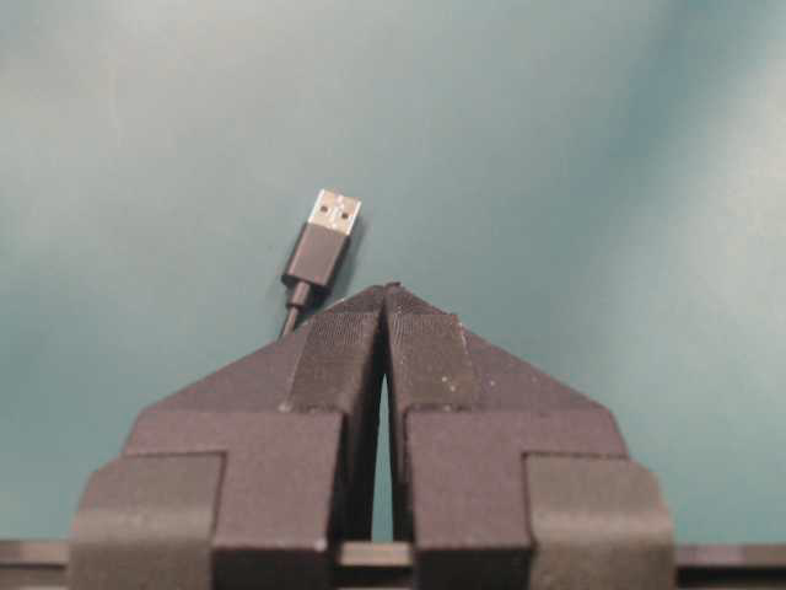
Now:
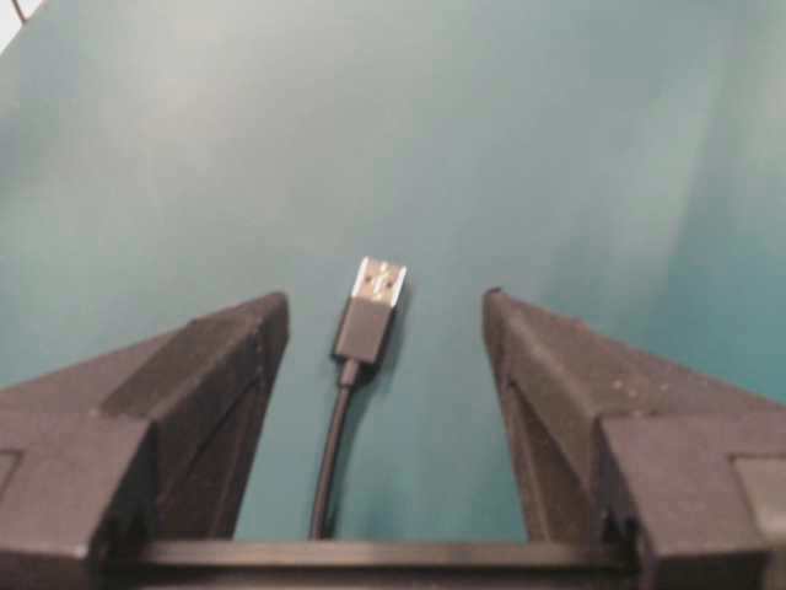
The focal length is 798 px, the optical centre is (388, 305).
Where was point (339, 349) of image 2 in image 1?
[291, 272]
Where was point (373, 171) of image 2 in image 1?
[336, 111]
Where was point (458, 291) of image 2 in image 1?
[410, 229]
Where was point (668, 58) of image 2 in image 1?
[622, 34]
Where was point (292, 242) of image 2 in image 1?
[253, 170]
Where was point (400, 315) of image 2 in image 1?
[354, 244]
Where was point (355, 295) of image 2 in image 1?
[311, 223]
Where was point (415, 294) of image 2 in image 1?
[368, 225]
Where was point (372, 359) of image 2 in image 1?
[324, 283]
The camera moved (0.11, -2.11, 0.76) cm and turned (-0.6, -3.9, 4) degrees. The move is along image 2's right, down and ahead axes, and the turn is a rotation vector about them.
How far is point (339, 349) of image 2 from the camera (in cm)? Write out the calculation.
Match in image 1: (291, 272)
Lens distortion: small
Corrected for the turn = (291, 272) rotated by (0.6, 3.9, -4) degrees = (343, 269)
Disparity in y = 269 - 349 = -80 px
Pixels from centre = 269 - 305 = -36 px
Depth = (focal length * move down - pixels from centre * move ahead) / disparity = (798 * (-2.11) - (-36) * 0.76) / (-80) = (-1683.78 - (-27.36)) / (-80) = -1656.42 / (-80) = 20.7 cm
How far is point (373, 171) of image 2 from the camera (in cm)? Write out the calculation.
Match in image 1: (336, 111)
Lens distortion: small
Corrected for the turn = (336, 111) rotated by (0.6, 3.9, -4) degrees = (377, 105)
Disparity in y = 105 - 171 = -66 px
Pixels from centre = 105 - 305 = -200 px
Depth = (focal length * move down - pixels from centre * move ahead) / disparity = (798 * (-2.11) - (-200) * 0.76) / (-66) = (-1683.78 - (-152)) / (-66) = -1531.78 / (-66) = 23.2 cm
